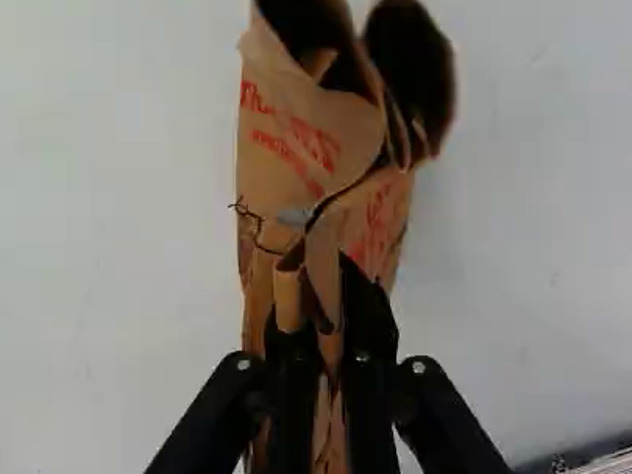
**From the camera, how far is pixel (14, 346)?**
24.4 inches.

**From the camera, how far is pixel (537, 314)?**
21.1 inches.

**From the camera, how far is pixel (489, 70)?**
16.3 inches.

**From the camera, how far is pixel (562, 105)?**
16.7 inches.

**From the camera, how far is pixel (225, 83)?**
17.3 inches.

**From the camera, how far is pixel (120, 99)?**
17.9 inches.

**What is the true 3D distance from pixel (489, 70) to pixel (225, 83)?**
12.3 inches.

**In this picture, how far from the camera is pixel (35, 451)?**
28.1 inches.

